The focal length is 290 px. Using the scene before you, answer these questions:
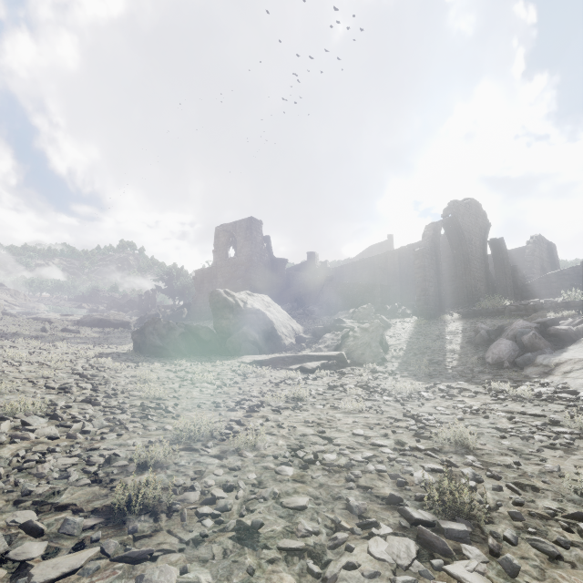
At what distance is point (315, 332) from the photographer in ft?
54.1

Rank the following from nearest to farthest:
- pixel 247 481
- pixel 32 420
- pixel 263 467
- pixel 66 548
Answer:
pixel 66 548 < pixel 247 481 < pixel 263 467 < pixel 32 420

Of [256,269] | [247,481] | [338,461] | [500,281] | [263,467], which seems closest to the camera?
[247,481]

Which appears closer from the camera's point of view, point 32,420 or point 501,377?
point 32,420

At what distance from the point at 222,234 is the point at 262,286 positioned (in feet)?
26.9

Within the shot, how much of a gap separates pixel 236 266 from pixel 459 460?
3142 centimetres

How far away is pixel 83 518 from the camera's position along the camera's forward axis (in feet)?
4.90

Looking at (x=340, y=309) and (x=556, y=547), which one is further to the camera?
(x=340, y=309)

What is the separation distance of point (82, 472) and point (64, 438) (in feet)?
3.14

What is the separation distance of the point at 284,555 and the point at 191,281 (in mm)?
73827

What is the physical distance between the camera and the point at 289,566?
51.6 inches

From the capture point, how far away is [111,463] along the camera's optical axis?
89.4 inches

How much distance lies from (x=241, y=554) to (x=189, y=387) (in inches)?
206

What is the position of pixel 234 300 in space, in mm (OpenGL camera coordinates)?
(-2855, -434, -14617)

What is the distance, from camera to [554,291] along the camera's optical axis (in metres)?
19.8

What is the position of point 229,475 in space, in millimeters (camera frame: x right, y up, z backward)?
(-462, -1365, -2156)

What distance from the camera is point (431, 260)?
634 inches

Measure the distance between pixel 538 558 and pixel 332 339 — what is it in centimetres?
1146

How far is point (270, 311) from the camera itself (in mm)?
15852

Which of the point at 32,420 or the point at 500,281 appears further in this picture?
the point at 500,281

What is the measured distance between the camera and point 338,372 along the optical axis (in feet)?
28.7

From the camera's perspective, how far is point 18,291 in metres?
70.1

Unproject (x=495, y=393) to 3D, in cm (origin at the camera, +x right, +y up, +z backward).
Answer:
(329, -165, -471)
